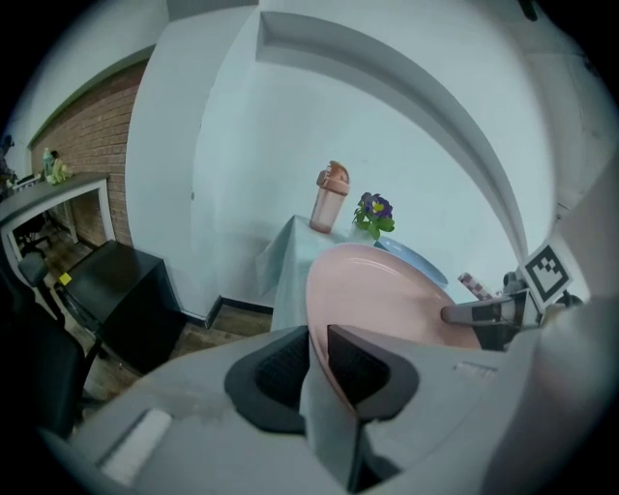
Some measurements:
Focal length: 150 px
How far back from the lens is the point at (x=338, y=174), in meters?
0.340 m
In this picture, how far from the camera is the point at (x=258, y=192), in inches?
22.6 in
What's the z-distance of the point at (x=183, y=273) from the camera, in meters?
0.500 m
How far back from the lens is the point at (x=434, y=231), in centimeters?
73.4 cm
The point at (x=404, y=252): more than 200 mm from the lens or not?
Yep
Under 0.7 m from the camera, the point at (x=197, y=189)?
Yep
